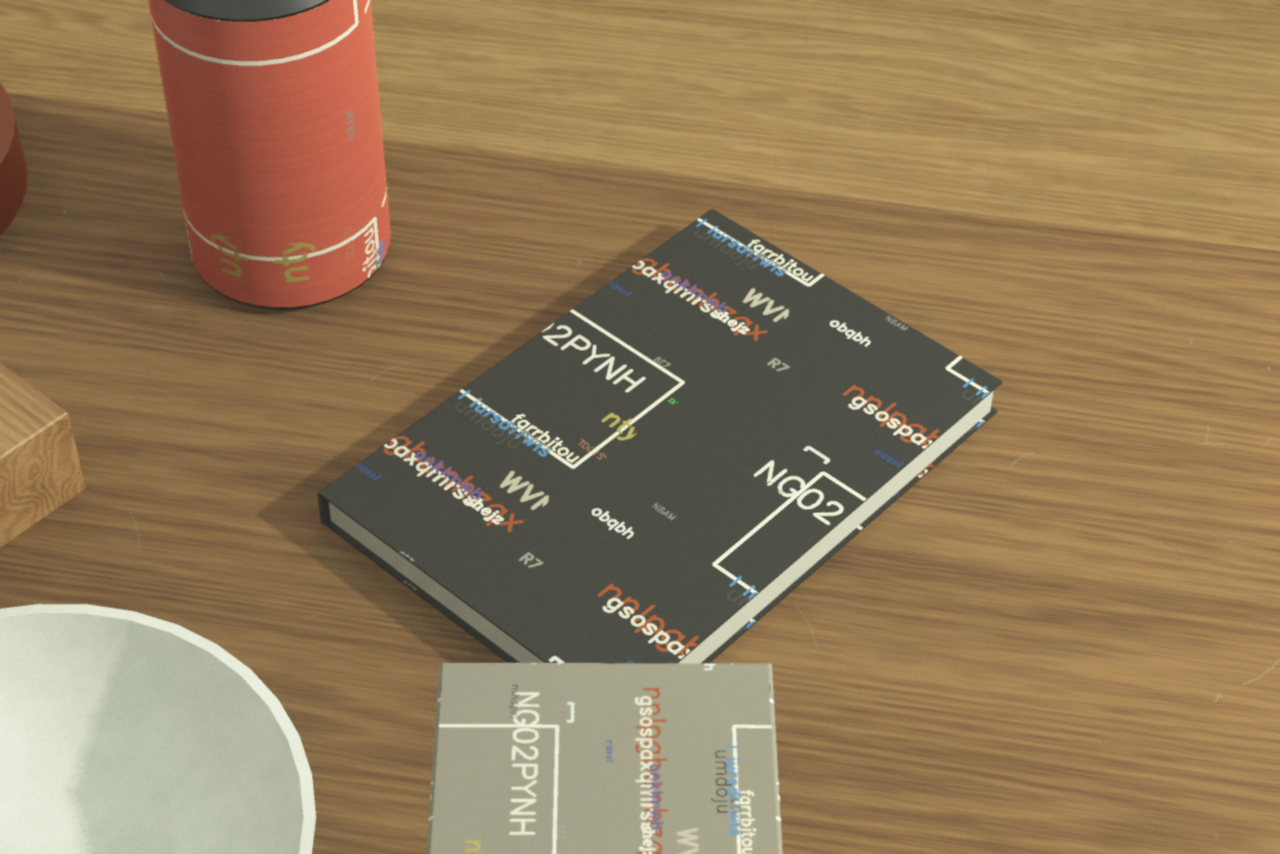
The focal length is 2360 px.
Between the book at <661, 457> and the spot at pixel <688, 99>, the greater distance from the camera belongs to the spot at pixel <688, 99>.
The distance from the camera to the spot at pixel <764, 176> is 2150 mm.
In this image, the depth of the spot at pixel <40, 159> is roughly 819 mm.
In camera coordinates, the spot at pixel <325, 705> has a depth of 655 mm.
